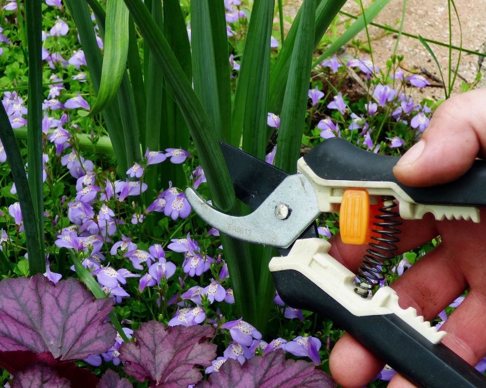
Q1. The surface at (408, 242) and the orange plastic lock: which of them is farther from the lens?
A1. Probably the surface at (408, 242).

Q2. The purple flower at pixel (242, 332) and the surface at (13, 325): which of them is farther from the lens?
A2. Probably the purple flower at pixel (242, 332).

Q3. How far is the black coil spring from where the picture was taken in centimeters?
A3. Looks like 37.4 cm.

Q4. Find the distance between the thin grass blade at pixel (96, 292) and the camera. Answer in centimeters.
A4. Somewhere near 36.4 cm.

Q5. How far off is the purple flower at pixel (242, 332) from the thin grass blade at pixel (96, 292) in centimeters?
A5. Best guess: 6.7 cm.

